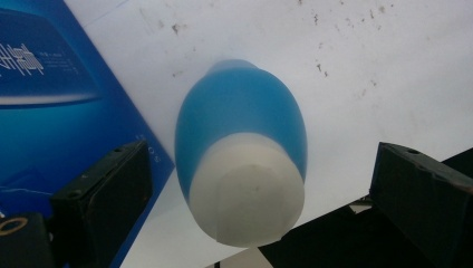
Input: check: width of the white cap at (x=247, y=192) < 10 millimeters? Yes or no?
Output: no
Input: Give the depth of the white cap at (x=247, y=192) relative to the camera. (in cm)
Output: 5.6 centimeters
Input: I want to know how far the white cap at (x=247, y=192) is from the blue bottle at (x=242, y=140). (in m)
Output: 0.015 meters
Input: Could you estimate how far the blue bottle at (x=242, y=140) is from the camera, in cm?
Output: 6.6 centimeters
